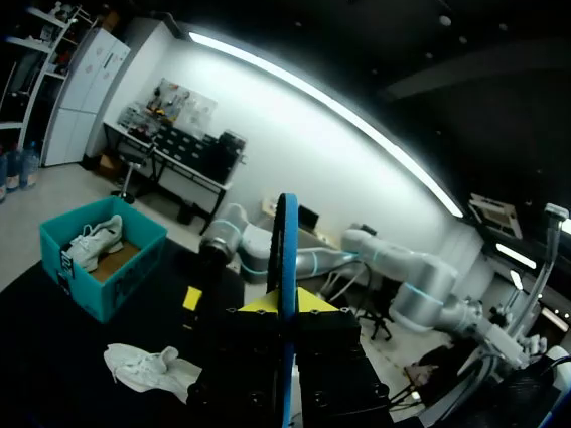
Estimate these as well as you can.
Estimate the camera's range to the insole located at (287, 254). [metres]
0.094 m
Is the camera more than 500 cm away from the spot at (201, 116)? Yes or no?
no
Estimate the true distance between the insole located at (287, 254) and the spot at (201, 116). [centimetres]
327.3 cm
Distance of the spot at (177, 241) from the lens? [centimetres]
232.8 cm
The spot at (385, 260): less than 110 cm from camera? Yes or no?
yes
